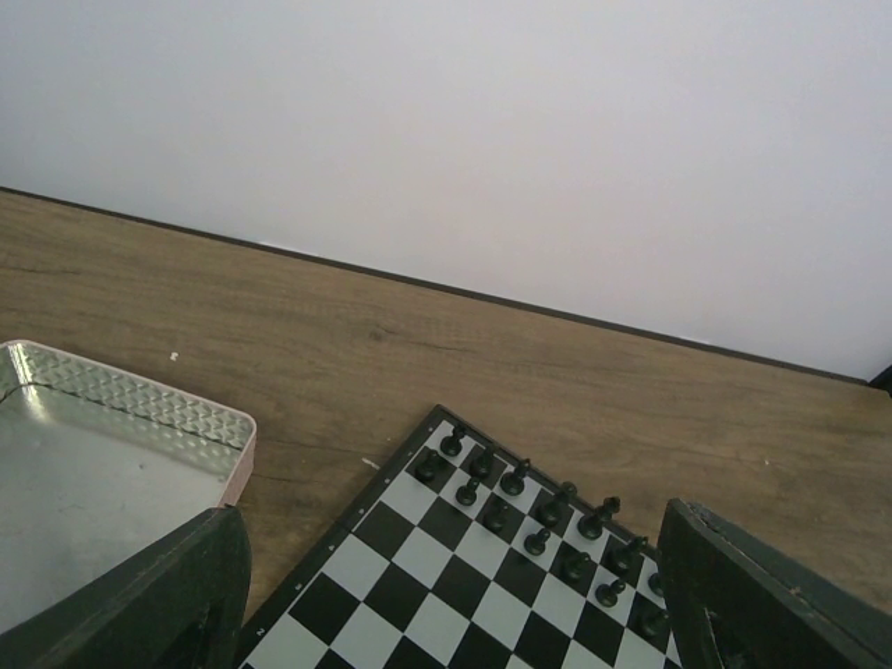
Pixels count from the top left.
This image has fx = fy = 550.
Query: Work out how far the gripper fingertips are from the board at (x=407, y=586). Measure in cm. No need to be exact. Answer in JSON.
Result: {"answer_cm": 28}
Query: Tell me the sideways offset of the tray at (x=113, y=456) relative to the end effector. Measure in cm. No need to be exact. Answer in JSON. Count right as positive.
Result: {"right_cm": -23}
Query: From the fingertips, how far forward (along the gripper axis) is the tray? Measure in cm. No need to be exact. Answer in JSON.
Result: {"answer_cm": 22}
